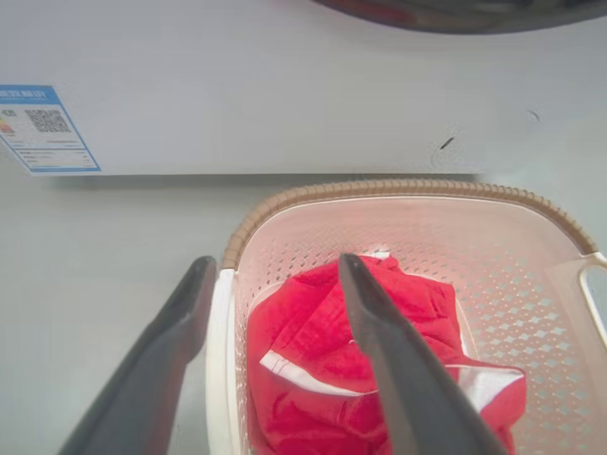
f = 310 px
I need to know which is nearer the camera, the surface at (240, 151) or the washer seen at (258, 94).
I'd say the washer seen at (258, 94).
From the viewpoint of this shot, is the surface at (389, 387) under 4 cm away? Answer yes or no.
No
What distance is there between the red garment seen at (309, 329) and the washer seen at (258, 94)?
Somewhere around 0.20 m.
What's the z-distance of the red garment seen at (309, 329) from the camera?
Somewhere near 0.27 m.
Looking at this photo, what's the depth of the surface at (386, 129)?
It's about 0.32 m away.
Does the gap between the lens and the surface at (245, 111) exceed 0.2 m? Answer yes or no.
Yes
